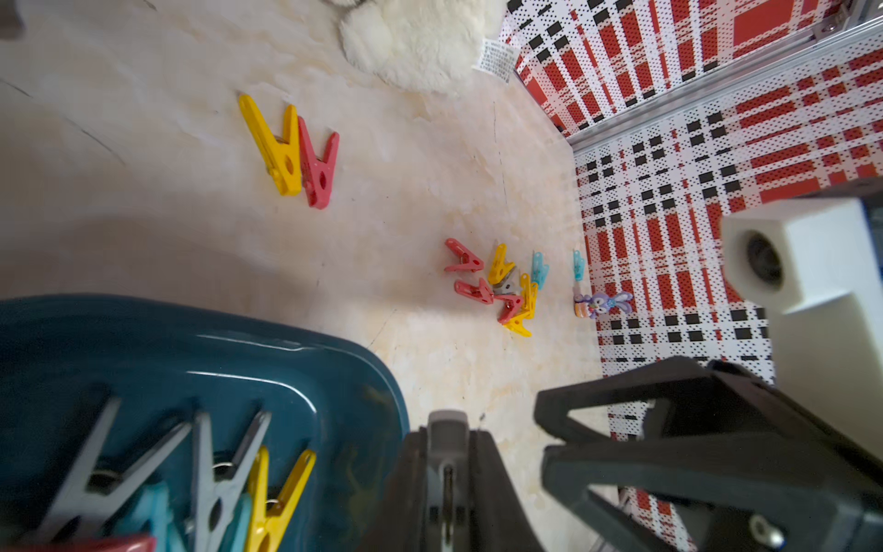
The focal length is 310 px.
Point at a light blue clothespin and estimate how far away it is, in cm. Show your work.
Location: (541, 269)
Edge pixels: (538, 289), (542, 254)
Size in the image = √((542 − 538)² + (289 − 254)²) = 35 px
Physical size ≈ 5.5 cm
Depth = focal length × physical size ÷ size in the image = 310 × 5.5 ÷ 35 = 48.7 cm
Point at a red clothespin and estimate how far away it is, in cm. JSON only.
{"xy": [317, 169], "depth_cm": 20.1}
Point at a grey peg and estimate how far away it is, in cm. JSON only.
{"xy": [90, 504], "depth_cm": 10.9}
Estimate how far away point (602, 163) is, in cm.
74.7
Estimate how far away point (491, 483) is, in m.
0.07
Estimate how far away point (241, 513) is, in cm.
14.1
